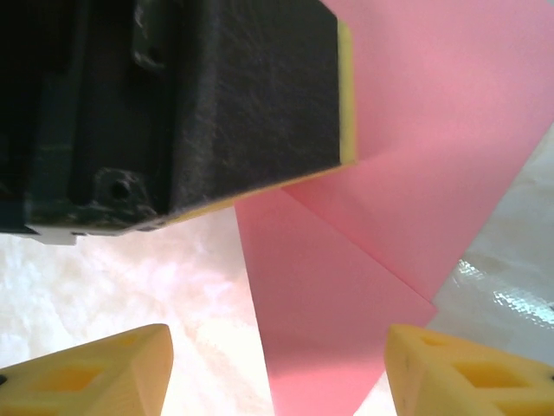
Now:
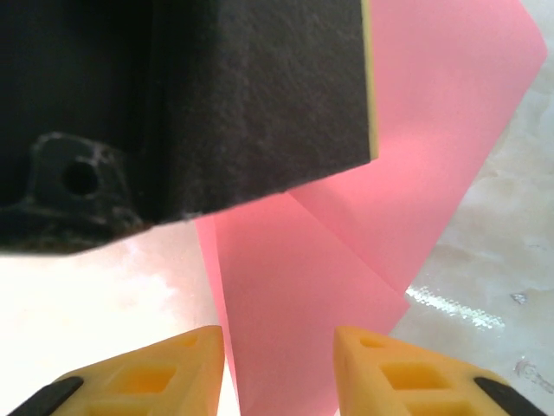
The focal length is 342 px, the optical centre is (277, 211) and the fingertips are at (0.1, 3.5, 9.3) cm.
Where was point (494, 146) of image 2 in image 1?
[532, 153]
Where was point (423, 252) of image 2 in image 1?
[450, 259]
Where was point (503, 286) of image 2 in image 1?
[541, 296]
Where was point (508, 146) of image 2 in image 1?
[547, 154]
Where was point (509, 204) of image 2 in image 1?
[549, 210]
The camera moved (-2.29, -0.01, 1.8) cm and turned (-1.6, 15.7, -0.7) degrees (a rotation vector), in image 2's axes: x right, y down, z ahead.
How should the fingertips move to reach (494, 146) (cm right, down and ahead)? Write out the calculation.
Match in image 1: (532, 153)
Lens distortion: small
With the camera's turn undone = (532, 153) rotated by (1.6, -15.7, 0.7) degrees = (410, 154)
Disparity in x = 410 - 494 = -84 px
Pixels from centre = 410 - 277 = 133 px
Depth = (focal length × move right - pixels from centre × move ahead) / disparity = (342 × (-2.29) - 133 × 1.8) / (-84) = (-783.18 - 239.4) / (-84) = -1022.58 / (-84) = 12.2 cm
Right of the camera ≈ 7.9 cm
Down from the camera ≈ -2.4 cm
Offset = (right, down, depth) - fingertips = (7.9, -2.4, 12.2) - (0.1, 3.5, 9.3) = (7.8, -5.9, 2.9) cm
If I closed now, would that point be between the fingertips? no
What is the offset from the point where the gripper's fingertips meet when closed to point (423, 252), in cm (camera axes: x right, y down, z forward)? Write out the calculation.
Match in image 1: (450, 259)
Lens distortion: small
With the camera's turn undone = (450, 259) rotated by (1.6, -15.7, 0.7) degrees = (343, 247)
Disparity in x = 343 - 423 = -80 px
Pixels from centre = 343 - 277 = 66 px
Depth = (focal length × move right - pixels from centre × move ahead) / disparity = (342 × (-2.29) - 66 × 1.8) / (-80) = (-783.18 - 118.8) / (-80) = -901.98 / (-80) = 11.3 cm
Right of the camera = (x - centre x) × depth / focal length = (423 - 277) × 11.3 / 342 = 4.8 cm
Down from the camera = (y - centre y) × depth / focal length = (252 - 211) × 11.3 / 342 = 1.4 cm
Offset = (right, down, depth) - fingertips = (4.8, 1.4, 11.3) - (0.1, 3.5, 9.3) = (4.7, -2.1, 2.0) cm
If I closed now, would that point be between the fingertips? no
